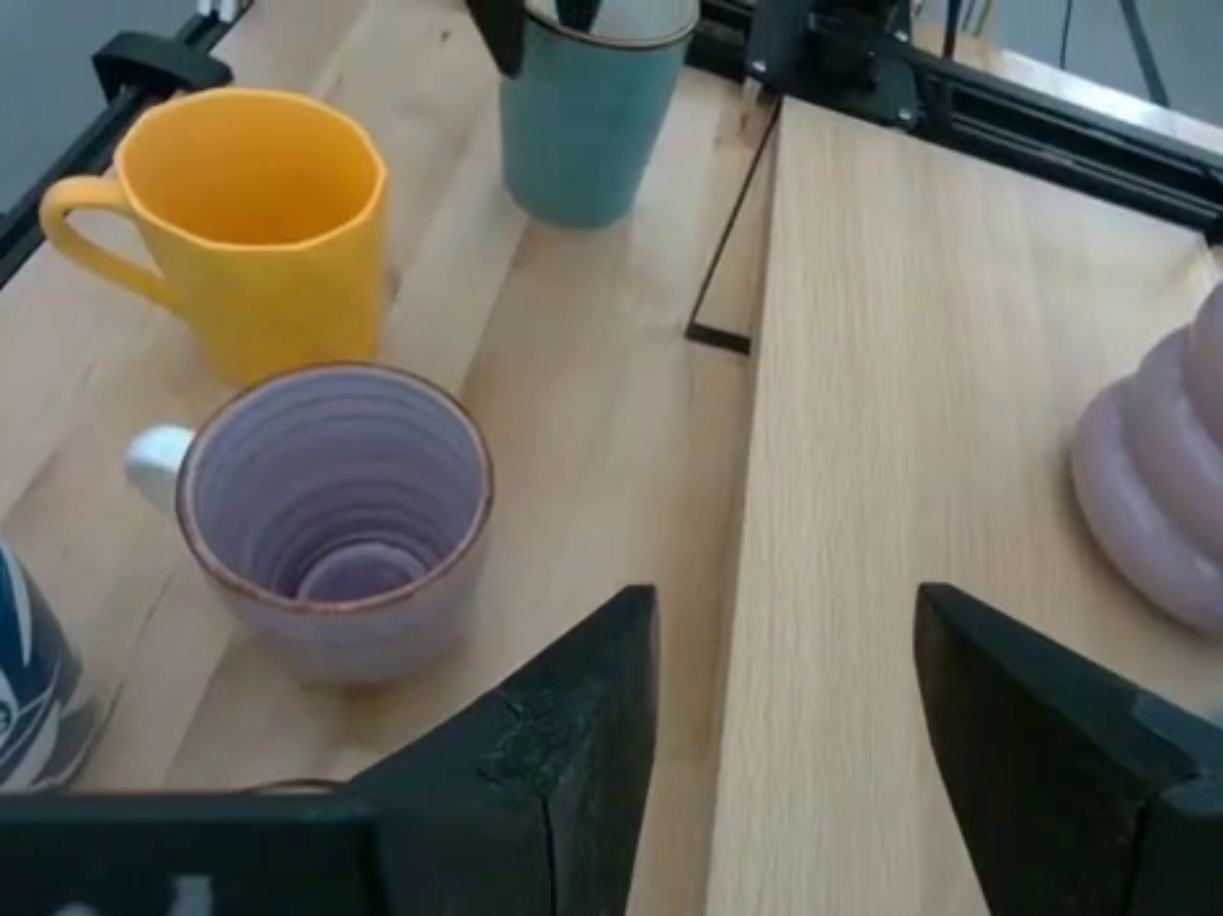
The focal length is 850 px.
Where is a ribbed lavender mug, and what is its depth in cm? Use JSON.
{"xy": [324, 490], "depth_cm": 29.4}
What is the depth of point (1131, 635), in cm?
23.4
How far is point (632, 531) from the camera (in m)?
0.377
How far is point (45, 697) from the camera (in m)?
0.226
